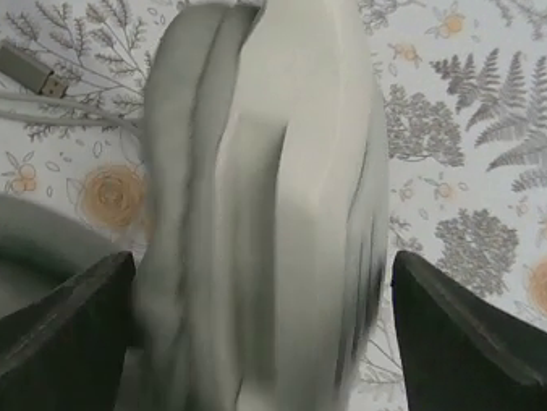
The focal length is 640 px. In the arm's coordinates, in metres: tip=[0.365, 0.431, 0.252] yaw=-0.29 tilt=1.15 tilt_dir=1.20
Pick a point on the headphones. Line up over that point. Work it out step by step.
Headphones: at (258, 287)
Going straight down, the gripper lands at: (261, 266)
Offset right in the image ≈ -0.005 m
Offset up in the image ≈ -0.008 m
Image right, in the arm's axes = (cos(yaw), sin(yaw)) = (cos(-0.29), sin(-0.29)) = (0.958, -0.286)
Image up, in the arm's axes = (-sin(yaw), cos(yaw)) = (0.286, 0.958)
Move = offset right · image right + offset up · image up = -0.005 · (0.958, -0.286) + (-0.008) · (0.286, 0.958) = (-0.007, -0.006) m
New position = tip + move = (0.365, 0.431) + (-0.007, -0.006) = (0.358, 0.425) m
Length of the move = √((-0.007)² + (-0.006)²) = 0.009 m
Lined up before moving (within 0.02 m)? 0.009 < 0.02, so yes
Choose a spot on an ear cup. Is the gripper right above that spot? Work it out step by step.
Ear cup: at (193, 76)
Going straight down, the gripper lands at: (261, 266)
Offset right in the image ≈ -0.019 m
Offset up in the image ≈ 0.035 m
Image right, in the arm's axes = (cos(yaw), sin(yaw)) = (cos(-0.29), sin(-0.29)) = (0.958, -0.286)
Image up, in the arm's axes = (-sin(yaw), cos(yaw)) = (0.286, 0.958)
Move = offset right · image right + offset up · image up = -0.019 · (0.958, -0.286) + 0.035 · (0.286, 0.958) = (-0.008, 0.039) m
New position = tip + move = (0.365, 0.431) + (-0.008, 0.039) = (0.357, 0.470) m
Length of the move = √((-0.008)² + 0.039²) = 0.040 m
Lined up (within 0.02 m)? 0.040 ≥ 0.02, so no
